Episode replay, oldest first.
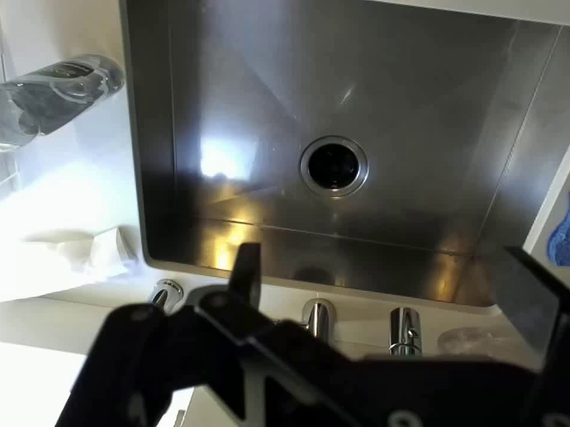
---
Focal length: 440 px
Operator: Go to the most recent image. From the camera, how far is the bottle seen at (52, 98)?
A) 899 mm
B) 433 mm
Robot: B)
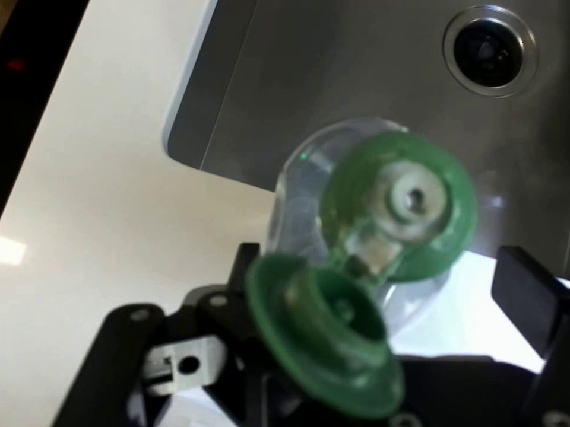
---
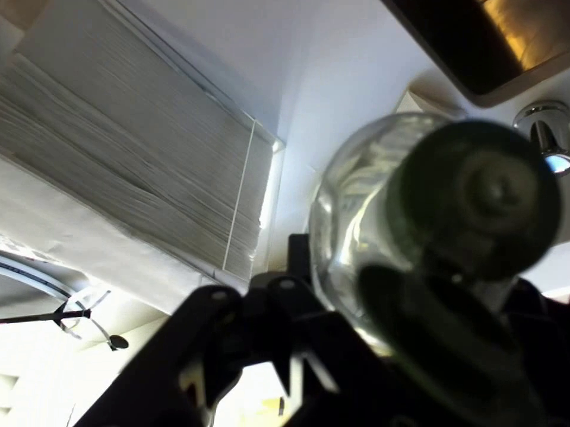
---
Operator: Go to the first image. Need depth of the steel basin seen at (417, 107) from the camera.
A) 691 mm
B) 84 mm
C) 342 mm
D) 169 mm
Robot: A)
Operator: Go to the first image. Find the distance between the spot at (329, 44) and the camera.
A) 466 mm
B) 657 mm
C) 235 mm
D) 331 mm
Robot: B)
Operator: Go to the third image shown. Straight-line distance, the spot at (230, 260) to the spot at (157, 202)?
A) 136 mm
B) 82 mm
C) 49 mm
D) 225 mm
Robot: B)
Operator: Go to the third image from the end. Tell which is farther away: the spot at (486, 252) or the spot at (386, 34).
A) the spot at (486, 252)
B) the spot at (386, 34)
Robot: A)
